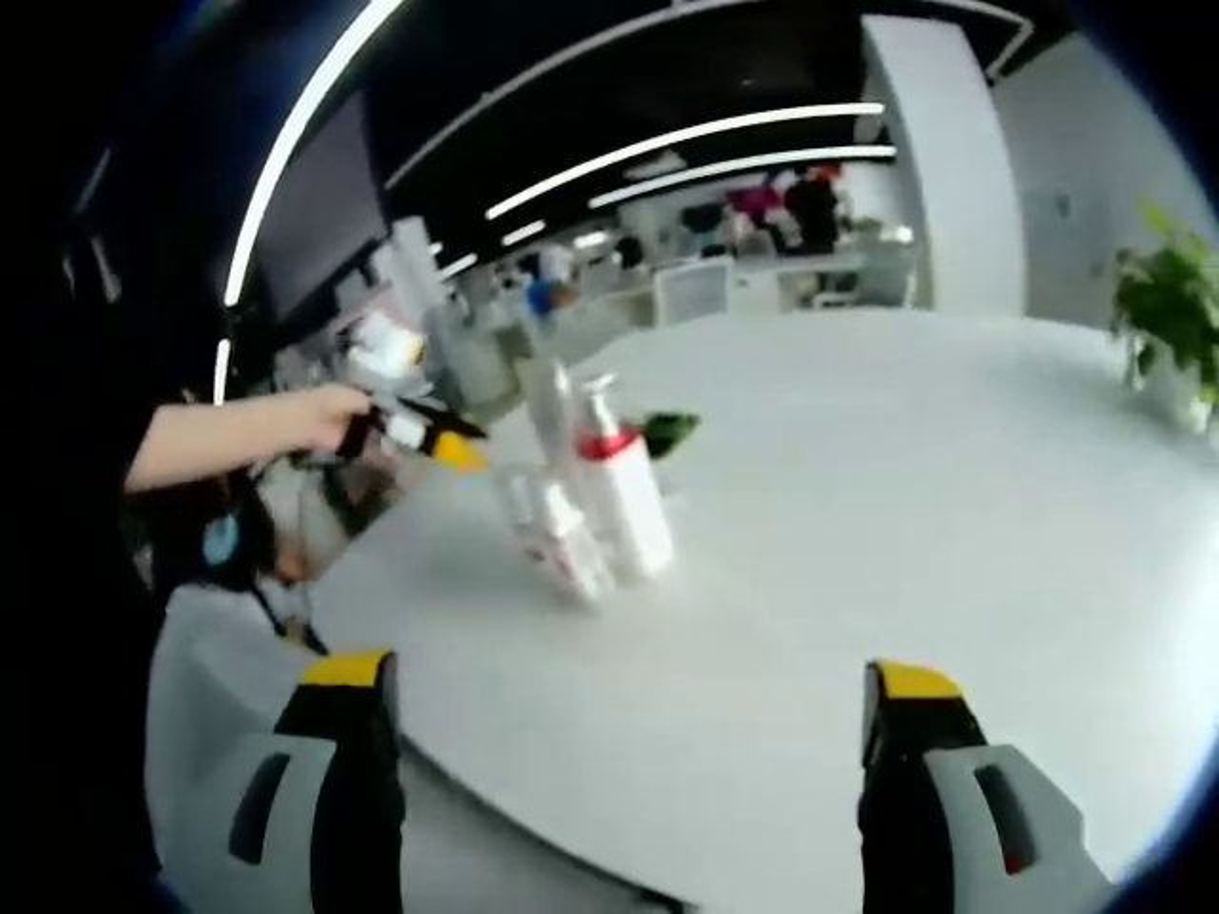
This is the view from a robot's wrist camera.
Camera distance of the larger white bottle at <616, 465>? 10.4 inches
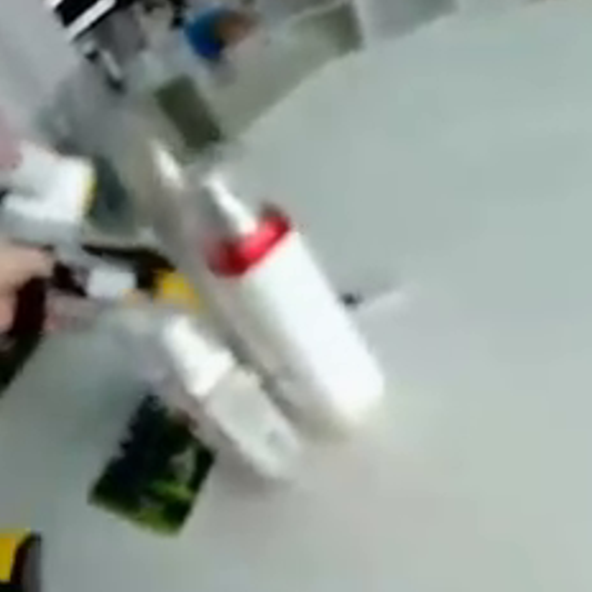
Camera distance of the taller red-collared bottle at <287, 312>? 9.7 inches
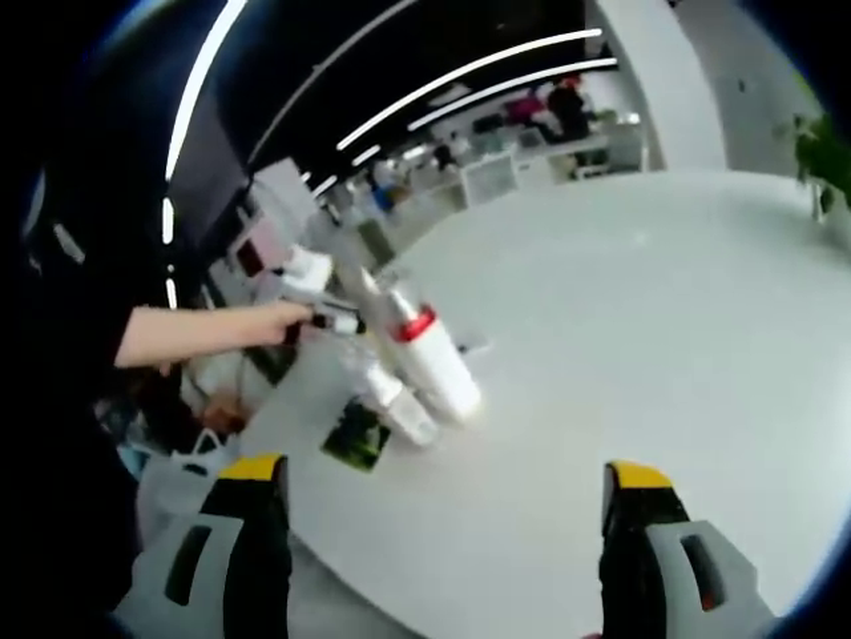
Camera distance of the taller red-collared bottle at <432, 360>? 9.4 inches
